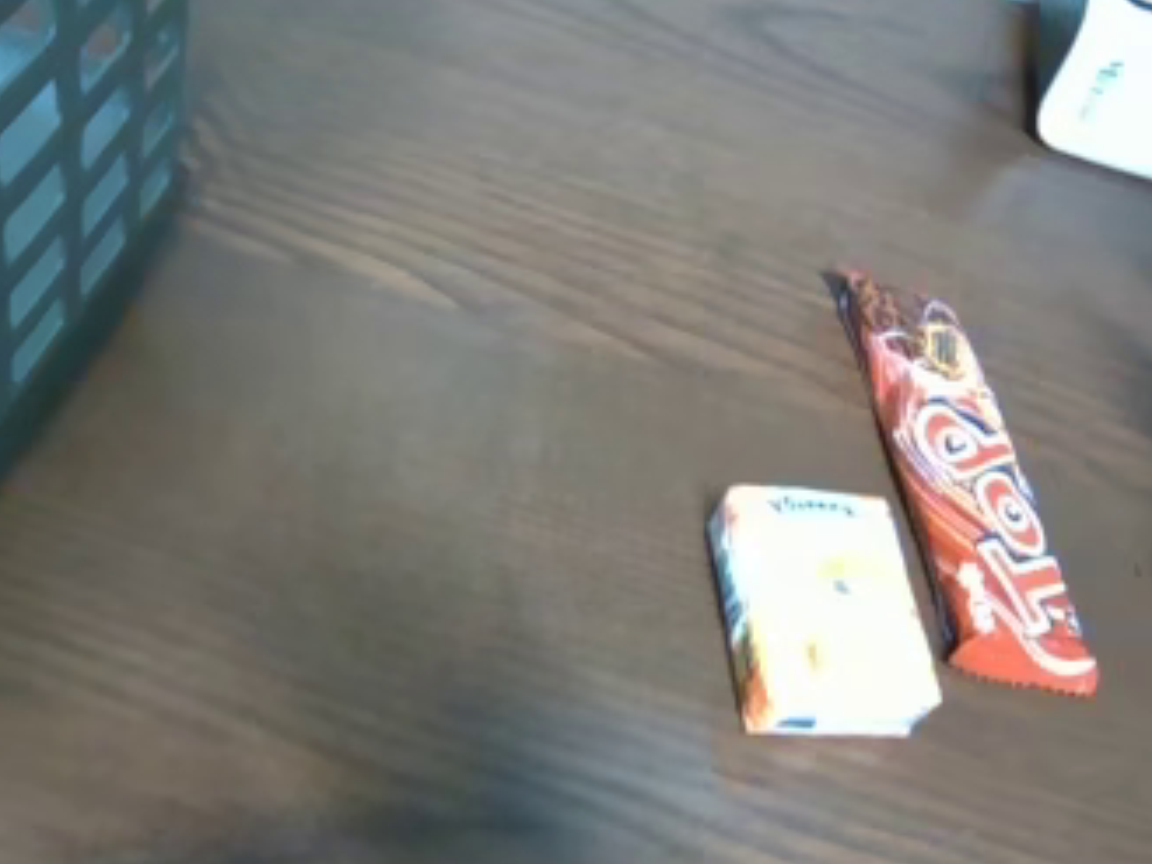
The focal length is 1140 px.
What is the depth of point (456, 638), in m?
0.332
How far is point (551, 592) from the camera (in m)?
0.346
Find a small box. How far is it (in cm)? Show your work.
Location: (817, 599)
Edge pixels: (802, 489), (846, 734)
Size in pixels = √((846 − 802)² + (734 − 489)²) = 249 px
Actual size ≈ 7.6 cm
Depth = focal length × actual size / size in pixels = 1140 × 7.6 / 249 = 34.8 cm
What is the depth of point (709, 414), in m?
0.396
